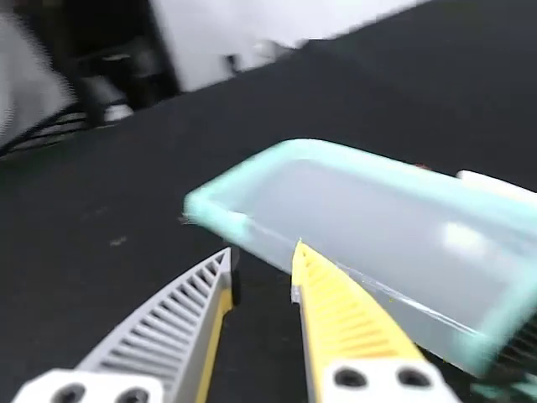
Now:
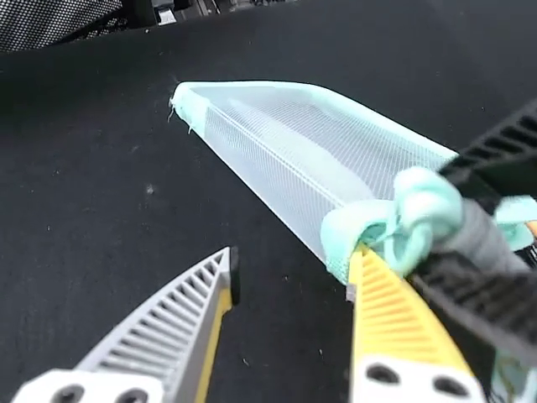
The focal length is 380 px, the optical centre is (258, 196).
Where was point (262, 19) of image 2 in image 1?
[207, 103]
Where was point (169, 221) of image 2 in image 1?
[142, 268]
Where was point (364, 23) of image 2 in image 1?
[292, 88]
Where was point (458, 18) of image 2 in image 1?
[368, 68]
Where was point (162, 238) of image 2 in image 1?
[136, 283]
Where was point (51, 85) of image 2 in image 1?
[31, 187]
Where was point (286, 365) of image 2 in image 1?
[266, 367]
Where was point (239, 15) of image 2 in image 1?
[188, 105]
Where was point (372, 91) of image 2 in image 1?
[307, 131]
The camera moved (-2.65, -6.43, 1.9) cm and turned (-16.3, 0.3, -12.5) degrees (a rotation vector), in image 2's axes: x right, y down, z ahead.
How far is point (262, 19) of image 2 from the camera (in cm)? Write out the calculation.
In image 1: (207, 103)
Lens distortion: small
Without the rotation = (207, 103) rotated by (16.3, -0.3, 12.5) degrees = (235, -34)
Parallax in y = -34 - 19 = -53 px
Pixels from centre = -34 - 196 = -230 px
Depth = (focal length * move down - pixels from centre * move ahead) / parallax = (380 * (-6.43) - (-230) * 1.9) / (-53) = (-2443.4 - (-437)) / (-53) = -2006.4 / (-53) = 37.9 cm
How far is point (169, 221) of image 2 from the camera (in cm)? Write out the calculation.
In image 1: (142, 268)
Lens distortion: small
Without the rotation = (142, 268) rotated by (16.3, -0.3, 12.5) degrees = (139, 133)
Parallax in y = 133 - 221 = -88 px
Pixels from centre = 133 - 196 = -63 px
Depth = (focal length * move down - pixels from centre * move ahead) / parallax = (380 * (-6.43) - (-63) * 1.9) / (-88) = (-2443.4 - (-119.7)) / (-88) = -2323.7 / (-88) = 26.4 cm
